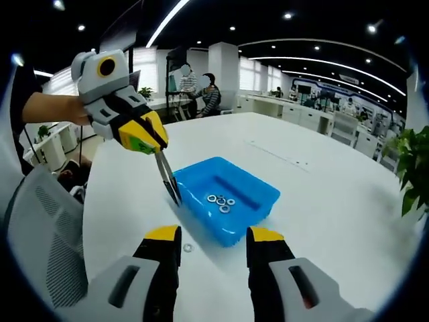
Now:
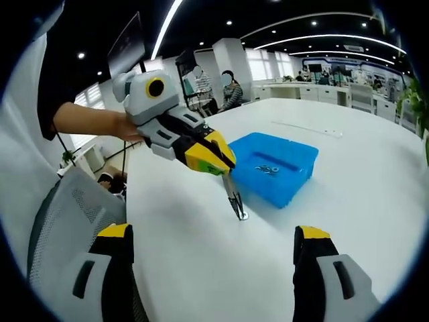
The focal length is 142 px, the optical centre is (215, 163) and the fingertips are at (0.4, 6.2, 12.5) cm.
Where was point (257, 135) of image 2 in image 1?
[220, 161]
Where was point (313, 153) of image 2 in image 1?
[274, 194]
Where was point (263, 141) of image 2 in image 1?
[225, 168]
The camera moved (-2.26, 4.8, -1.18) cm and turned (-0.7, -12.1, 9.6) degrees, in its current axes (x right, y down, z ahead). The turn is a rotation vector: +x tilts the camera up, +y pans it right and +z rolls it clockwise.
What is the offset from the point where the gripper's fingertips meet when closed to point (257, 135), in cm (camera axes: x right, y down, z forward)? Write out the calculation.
Same point in image 1: (220, 161)
Lens distortion: small
Without the rotation = (220, 161) rotated by (0.7, 12.1, -9.6) degrees = (250, 156)
Disparity in y = 156 − 135 = 21 px
Pixels from centre = 156 − 163 = -7 px
Depth = (focal length × move down − pixels from centre × move ahead) ÷ disparity = (142 × 4.8 − (-7) × (-1.18)) ÷ 21 = (681.6 − 8.26) ÷ 21 = 673.34 ÷ 21 = 32.1 cm
Right of the camera ≈ 10.1 cm
Down from the camera ≈ -6.7 cm
Offset = (right, down, depth) − fingertips = (10.1, -6.7, 32.1) − (0.4, 6.2, 12.5) = (9.7, -12.9, 19.6) cm
Is that point where the fingertips would close? no
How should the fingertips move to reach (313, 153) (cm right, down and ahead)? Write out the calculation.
Same point in image 1: (274, 194)
Lens distortion: too large to triangulate
Depth ≈ 20.6 cm
Right of the camera ≈ 17.3 cm
Down from the camera ≈ -1.9 cm
Offset = (right, down, depth) − fingertips = (17.3, -1.9, 20.6) − (0.4, 6.2, 12.5) = (16.9, -8.1, 8.1) cm
Is that point where the fingertips would close? no
